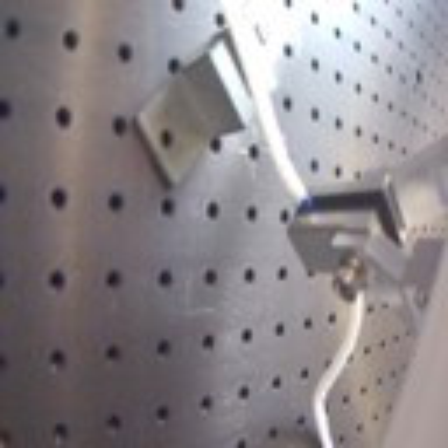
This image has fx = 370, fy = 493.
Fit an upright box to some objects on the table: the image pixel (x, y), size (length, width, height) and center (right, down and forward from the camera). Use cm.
- metal angle bracket: [208, 99]; [5.0, 3.1, 2.9]; [-1.0, -3.9, 15.9] cm

